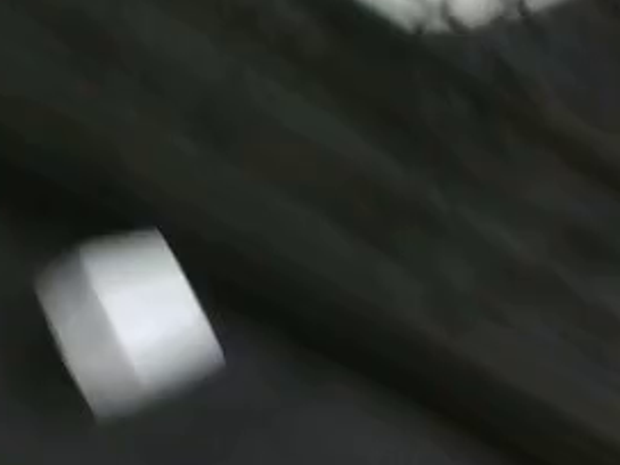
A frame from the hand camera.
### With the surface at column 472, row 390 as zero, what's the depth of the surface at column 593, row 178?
Approx. 13.2 centimeters.

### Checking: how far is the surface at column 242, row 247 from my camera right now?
Approx. 48.2 centimeters.

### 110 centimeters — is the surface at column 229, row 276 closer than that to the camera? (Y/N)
Y.

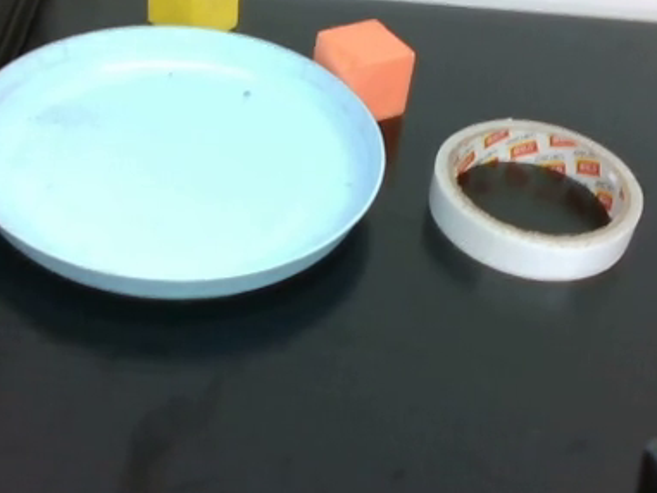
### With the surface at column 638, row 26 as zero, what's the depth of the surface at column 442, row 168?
Approx. -18.7 centimeters.

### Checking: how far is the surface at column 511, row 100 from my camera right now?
Approx. 59.7 centimeters.

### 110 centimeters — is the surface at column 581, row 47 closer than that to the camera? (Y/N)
Y.

